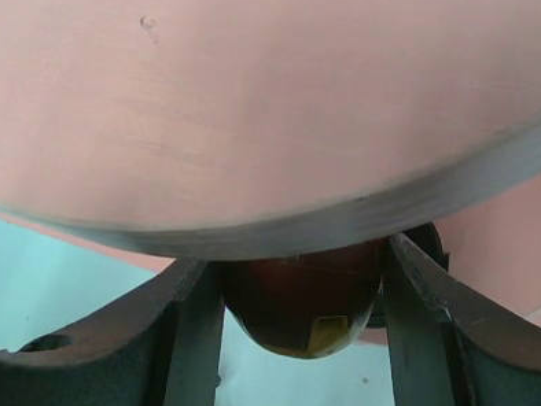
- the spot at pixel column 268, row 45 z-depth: 0.062 m.
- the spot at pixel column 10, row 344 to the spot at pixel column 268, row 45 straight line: 0.550 m.
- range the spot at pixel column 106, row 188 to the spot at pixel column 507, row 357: 0.053 m.
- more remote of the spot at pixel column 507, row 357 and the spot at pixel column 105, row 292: The spot at pixel column 105, row 292.
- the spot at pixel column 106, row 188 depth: 0.066 m.
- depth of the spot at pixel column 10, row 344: 0.529 m.
